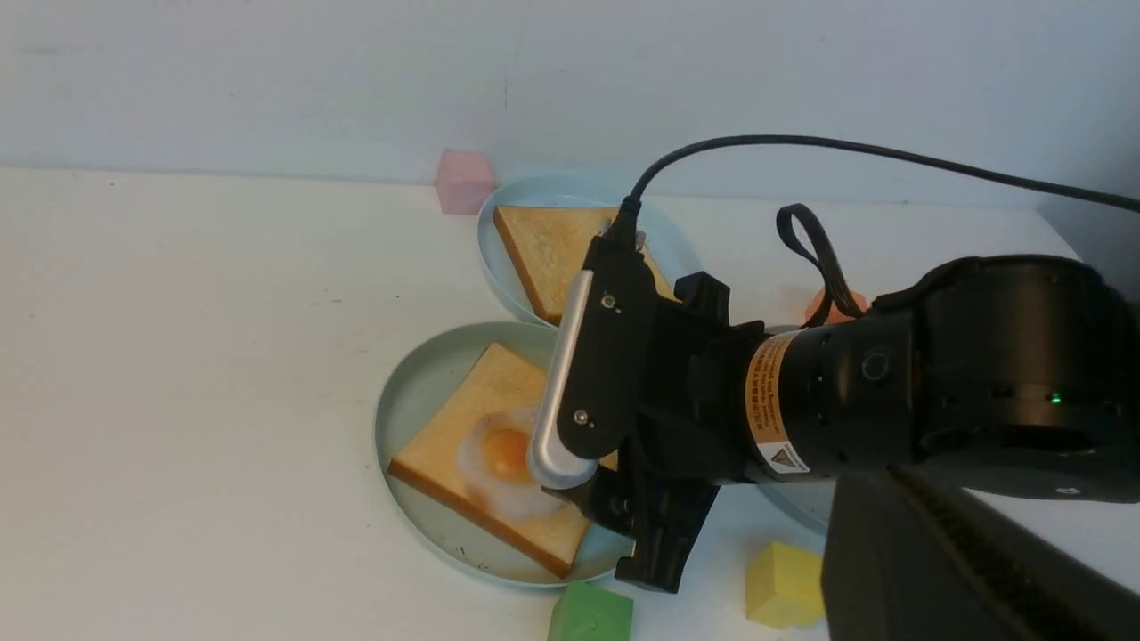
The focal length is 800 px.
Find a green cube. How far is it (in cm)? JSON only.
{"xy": [590, 615], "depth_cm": 40.8}
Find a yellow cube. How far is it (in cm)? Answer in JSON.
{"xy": [784, 582], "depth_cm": 45.5}
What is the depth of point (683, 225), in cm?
72.0
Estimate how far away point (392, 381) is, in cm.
48.9
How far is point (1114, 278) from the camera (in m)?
1.087
